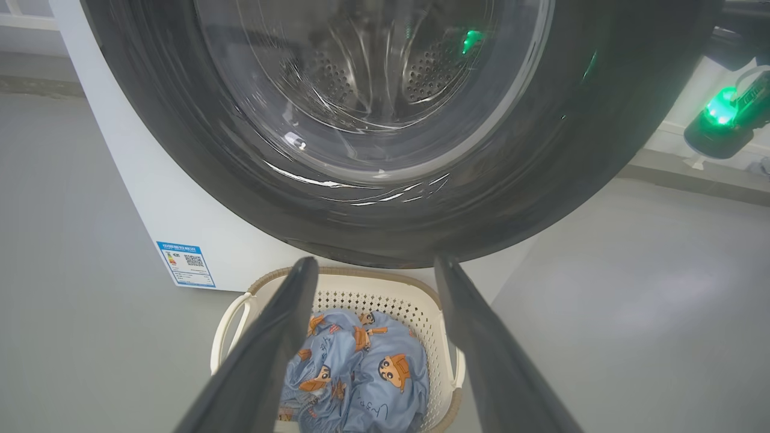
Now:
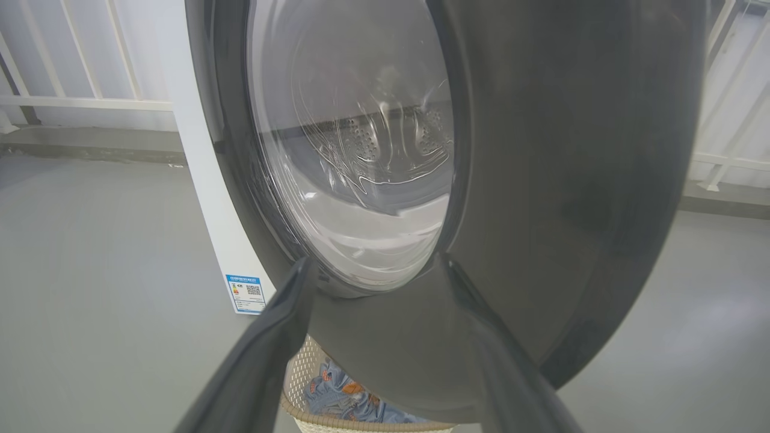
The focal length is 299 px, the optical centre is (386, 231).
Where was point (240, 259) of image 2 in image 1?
[173, 223]
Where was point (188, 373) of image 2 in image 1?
[114, 358]
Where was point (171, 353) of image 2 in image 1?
[94, 334]
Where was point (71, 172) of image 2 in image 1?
out of view
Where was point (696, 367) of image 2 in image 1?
[676, 352]
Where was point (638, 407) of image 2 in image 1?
[620, 395]
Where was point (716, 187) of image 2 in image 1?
[701, 166]
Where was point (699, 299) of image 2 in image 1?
[680, 280]
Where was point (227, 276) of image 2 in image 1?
[159, 244]
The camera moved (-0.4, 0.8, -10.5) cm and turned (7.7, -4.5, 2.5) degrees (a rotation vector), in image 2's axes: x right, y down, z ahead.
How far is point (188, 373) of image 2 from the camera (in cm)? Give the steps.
Same point in image 1: (114, 358)
Lens distortion: too large to triangulate
Estimated depth ≈ 55.6 cm
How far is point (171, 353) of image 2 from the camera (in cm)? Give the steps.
Same point in image 1: (94, 334)
Lens distortion: too large to triangulate
Estimated depth ≈ 58.3 cm
